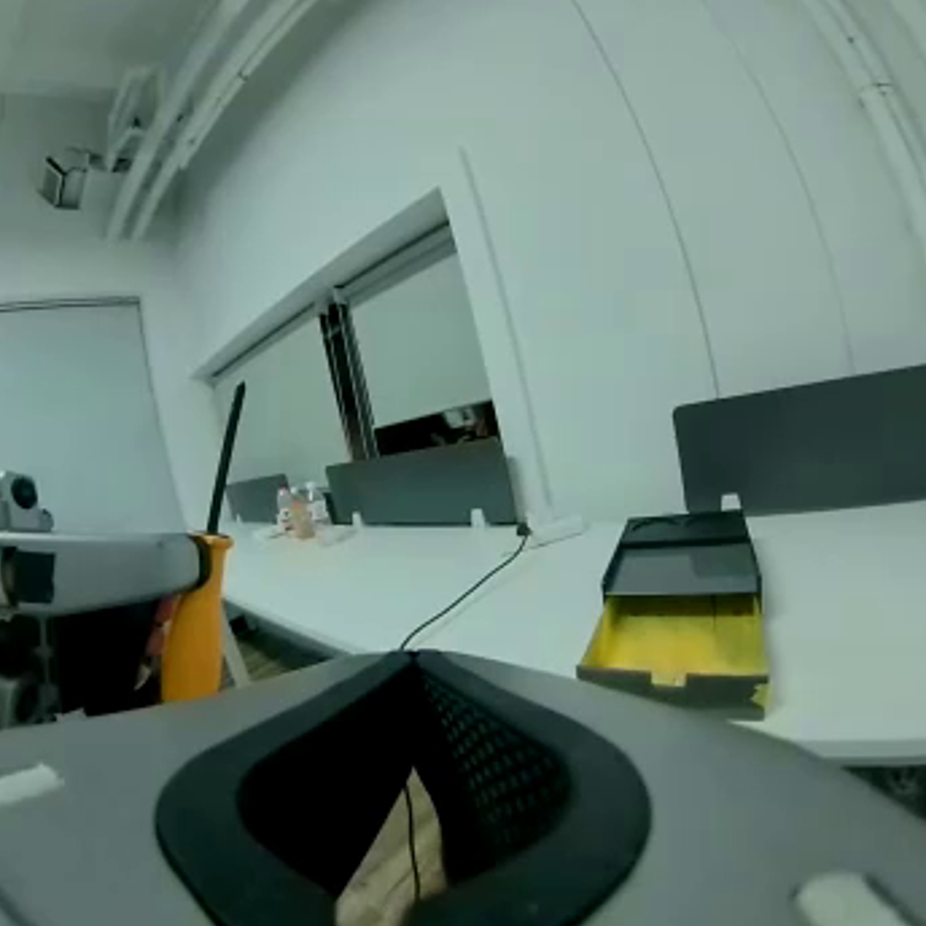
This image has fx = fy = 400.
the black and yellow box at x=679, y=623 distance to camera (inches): 18
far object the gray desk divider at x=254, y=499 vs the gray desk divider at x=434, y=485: gray desk divider at x=254, y=499
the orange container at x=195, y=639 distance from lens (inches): 6
